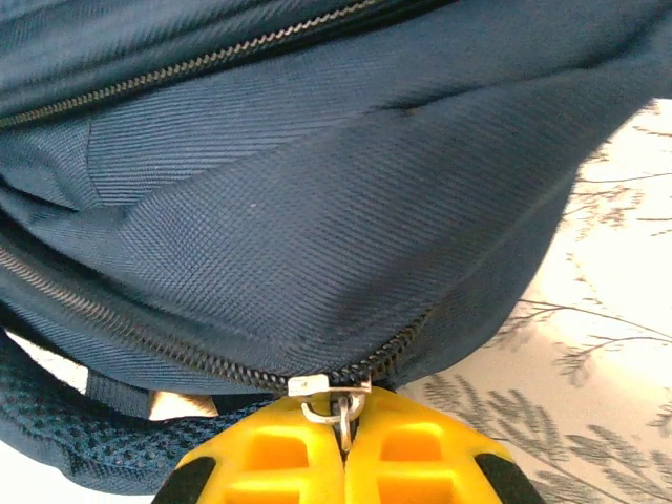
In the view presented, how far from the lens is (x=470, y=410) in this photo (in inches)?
5.60

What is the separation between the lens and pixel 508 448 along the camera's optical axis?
13.6cm

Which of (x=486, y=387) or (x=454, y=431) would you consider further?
(x=486, y=387)

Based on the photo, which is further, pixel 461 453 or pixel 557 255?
pixel 557 255

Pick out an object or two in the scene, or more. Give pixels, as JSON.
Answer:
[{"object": "zipper track", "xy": [138, 334]}, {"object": "slider", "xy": [313, 385]}]

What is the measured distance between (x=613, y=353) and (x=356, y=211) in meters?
0.12

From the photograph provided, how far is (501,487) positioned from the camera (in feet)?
0.18

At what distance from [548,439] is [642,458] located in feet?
0.09

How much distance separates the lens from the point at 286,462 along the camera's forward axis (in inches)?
2.81

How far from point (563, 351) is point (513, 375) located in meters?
0.02

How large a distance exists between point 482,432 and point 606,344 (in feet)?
0.17

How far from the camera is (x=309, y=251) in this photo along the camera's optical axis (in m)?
0.08

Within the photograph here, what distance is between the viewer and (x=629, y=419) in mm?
131

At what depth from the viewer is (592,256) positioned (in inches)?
5.94

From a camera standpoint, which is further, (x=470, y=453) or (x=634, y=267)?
(x=634, y=267)

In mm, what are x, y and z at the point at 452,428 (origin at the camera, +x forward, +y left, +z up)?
(70, -19, -31)

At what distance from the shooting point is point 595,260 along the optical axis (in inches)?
5.91

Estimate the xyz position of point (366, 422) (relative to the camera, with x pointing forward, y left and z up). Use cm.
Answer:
(7.3, -0.5, -3.1)
